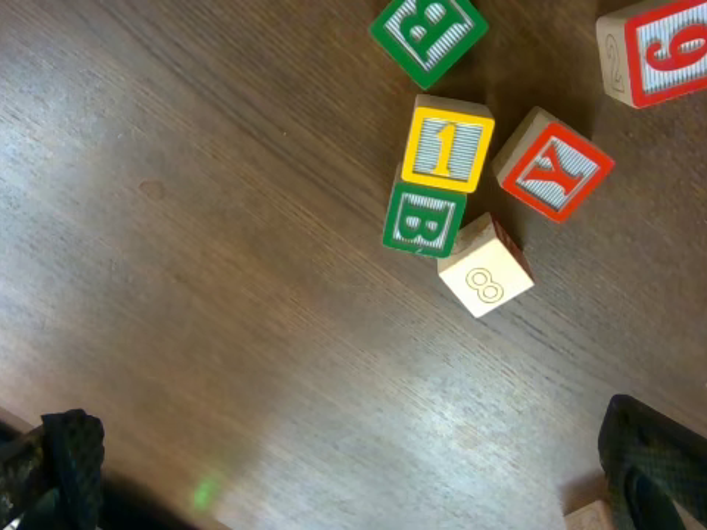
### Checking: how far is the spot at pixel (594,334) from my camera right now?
25.0 centimeters

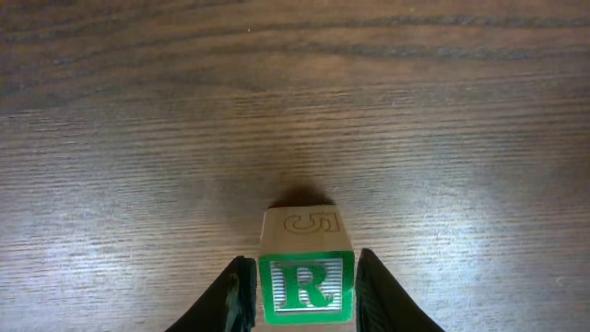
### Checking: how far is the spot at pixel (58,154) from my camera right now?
11.3 centimeters

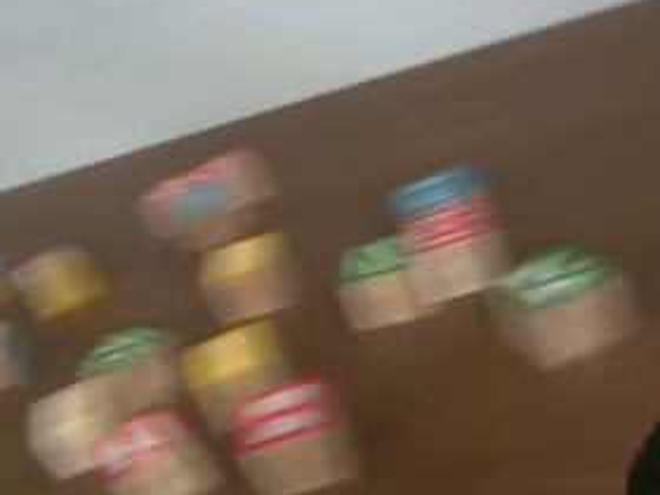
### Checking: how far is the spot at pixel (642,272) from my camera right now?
35.7 centimeters

